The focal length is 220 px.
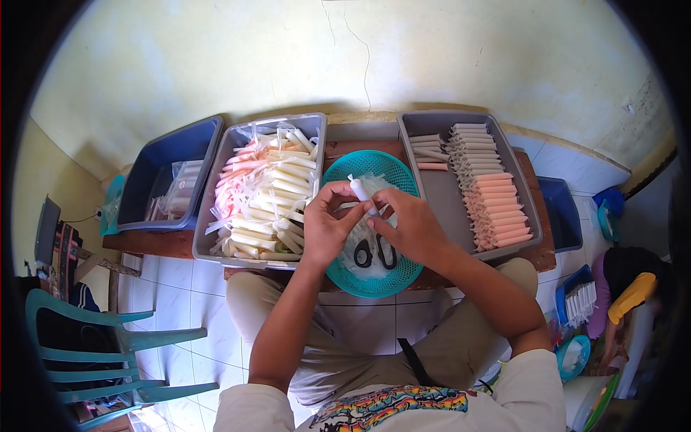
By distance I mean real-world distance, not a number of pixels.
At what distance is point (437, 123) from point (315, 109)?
1.176 feet

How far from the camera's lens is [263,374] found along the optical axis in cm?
29.2

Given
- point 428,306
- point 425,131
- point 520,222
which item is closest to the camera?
point 520,222

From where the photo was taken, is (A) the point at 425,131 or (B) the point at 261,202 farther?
(A) the point at 425,131

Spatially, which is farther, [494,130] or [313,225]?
[494,130]

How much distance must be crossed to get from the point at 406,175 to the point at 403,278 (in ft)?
0.748

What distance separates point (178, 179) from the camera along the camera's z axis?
50.2 centimetres

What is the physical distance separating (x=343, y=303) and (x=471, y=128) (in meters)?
0.712

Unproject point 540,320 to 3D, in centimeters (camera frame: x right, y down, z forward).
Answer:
(32.5, 16.3, 23.7)

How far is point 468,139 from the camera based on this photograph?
504 mm

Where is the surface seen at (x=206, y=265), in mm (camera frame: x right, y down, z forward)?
(-653, 188, 847)

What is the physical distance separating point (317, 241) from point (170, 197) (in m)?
0.509

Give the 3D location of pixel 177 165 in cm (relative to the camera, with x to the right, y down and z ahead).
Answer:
(-53.8, -18.6, 52.0)

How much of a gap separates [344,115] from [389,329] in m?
0.729

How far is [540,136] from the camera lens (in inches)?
21.93

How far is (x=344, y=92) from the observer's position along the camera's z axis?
53.6 cm

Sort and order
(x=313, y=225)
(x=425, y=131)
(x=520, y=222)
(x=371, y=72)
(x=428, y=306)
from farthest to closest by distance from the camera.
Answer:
1. (x=428, y=306)
2. (x=425, y=131)
3. (x=371, y=72)
4. (x=520, y=222)
5. (x=313, y=225)

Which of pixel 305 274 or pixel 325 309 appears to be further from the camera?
pixel 325 309

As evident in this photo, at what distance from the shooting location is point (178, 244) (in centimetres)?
56.1

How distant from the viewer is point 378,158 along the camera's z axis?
0.489m

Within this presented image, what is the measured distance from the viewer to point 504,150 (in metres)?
0.465

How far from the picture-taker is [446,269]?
0.292 meters

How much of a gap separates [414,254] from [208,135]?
29.97 inches
